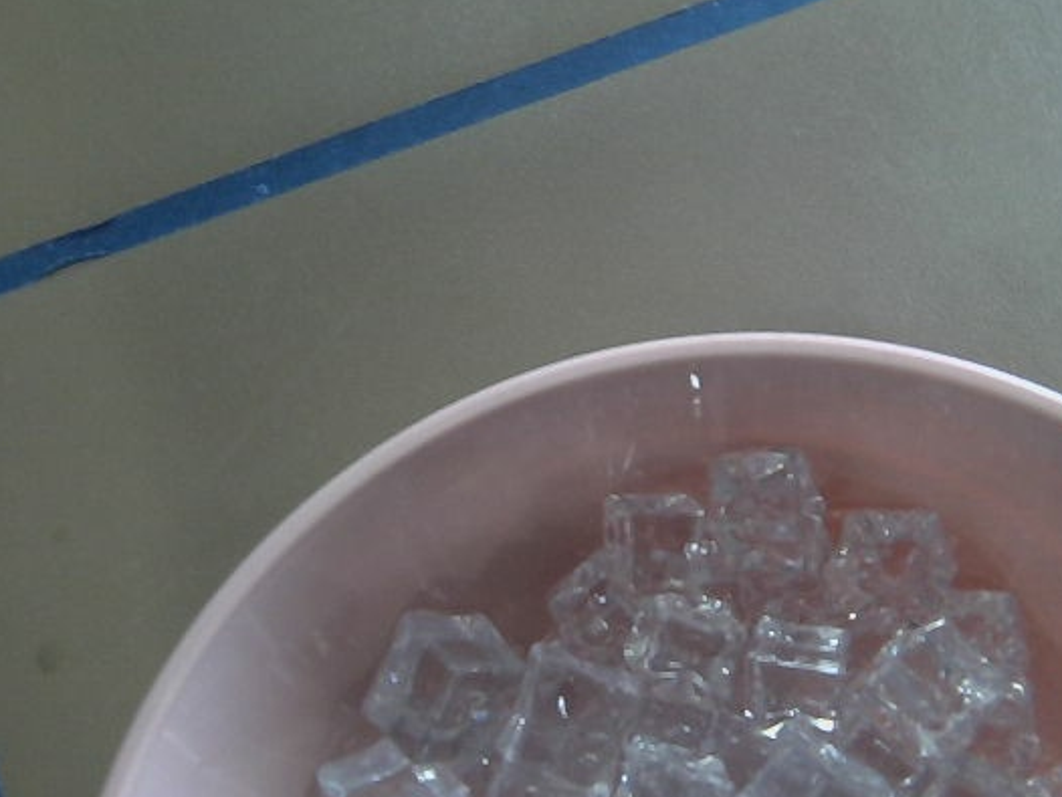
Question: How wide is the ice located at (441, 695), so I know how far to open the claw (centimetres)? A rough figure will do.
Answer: about 3 cm

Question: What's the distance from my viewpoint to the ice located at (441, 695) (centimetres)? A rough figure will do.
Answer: about 19 cm

